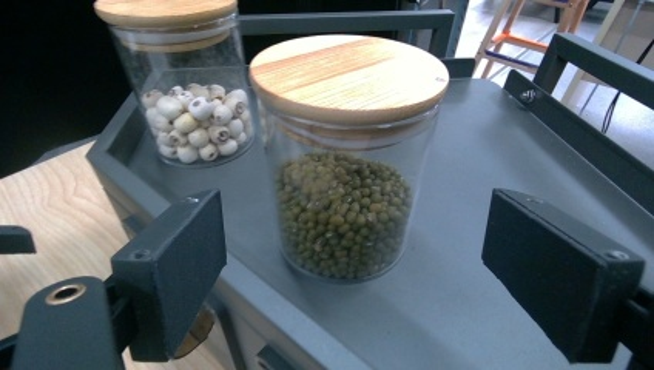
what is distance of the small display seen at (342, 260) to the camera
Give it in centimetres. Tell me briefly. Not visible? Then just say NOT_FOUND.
NOT_FOUND

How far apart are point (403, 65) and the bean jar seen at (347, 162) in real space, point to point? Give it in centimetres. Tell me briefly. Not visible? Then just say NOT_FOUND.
5.1 centimeters or so.

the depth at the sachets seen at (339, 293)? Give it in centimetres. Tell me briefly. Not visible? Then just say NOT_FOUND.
NOT_FOUND

